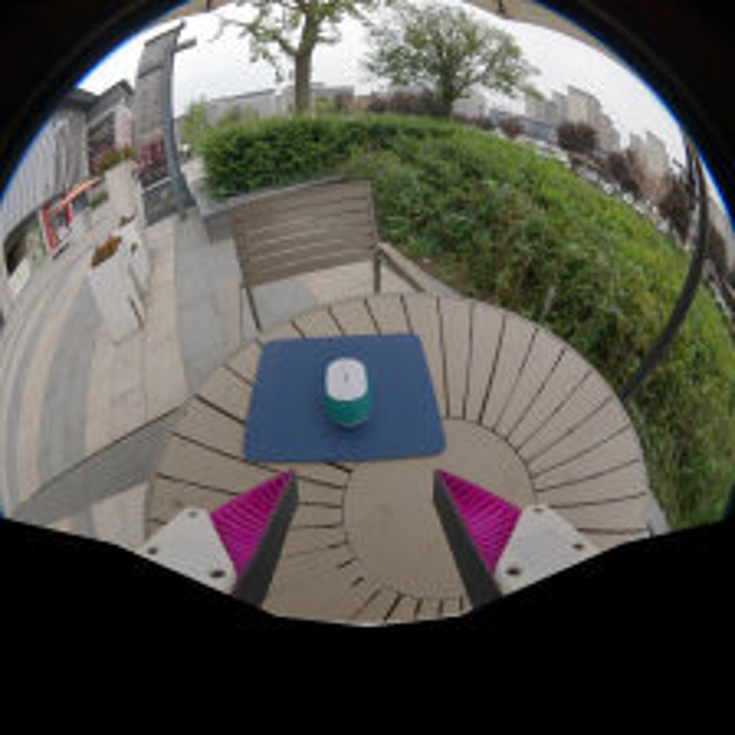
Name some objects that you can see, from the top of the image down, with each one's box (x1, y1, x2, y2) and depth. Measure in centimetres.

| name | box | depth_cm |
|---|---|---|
| brown slatted chair | [230, 180, 433, 331] | 80.9 |
| blue mouse pad | [243, 335, 446, 463] | 36.0 |
| teal and white computer mouse | [325, 358, 371, 427] | 36.5 |

